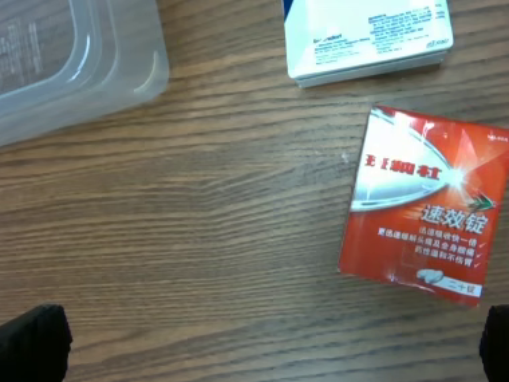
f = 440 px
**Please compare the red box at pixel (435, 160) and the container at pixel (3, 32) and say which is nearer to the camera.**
Going with the red box.

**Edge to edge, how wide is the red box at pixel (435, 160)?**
2.7 inches wide.

